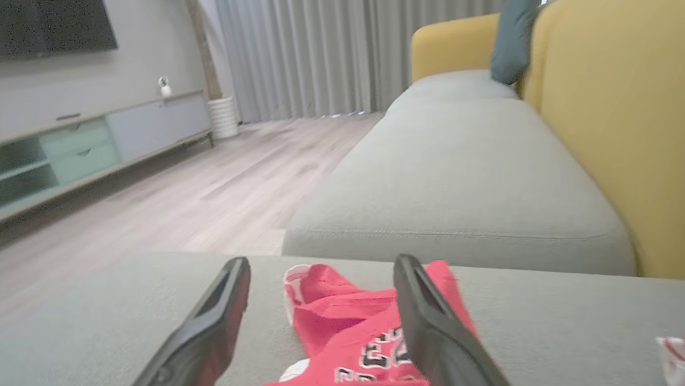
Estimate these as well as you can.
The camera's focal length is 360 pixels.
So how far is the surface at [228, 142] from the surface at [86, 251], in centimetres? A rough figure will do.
Best guess: 202 cm.
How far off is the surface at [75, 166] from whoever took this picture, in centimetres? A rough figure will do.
Maybe 201 cm.
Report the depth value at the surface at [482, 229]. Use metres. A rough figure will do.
The depth is 0.55 m.
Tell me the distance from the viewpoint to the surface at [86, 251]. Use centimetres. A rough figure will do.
Roughly 149 cm.
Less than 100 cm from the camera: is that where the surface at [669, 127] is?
yes
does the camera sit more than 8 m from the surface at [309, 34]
no
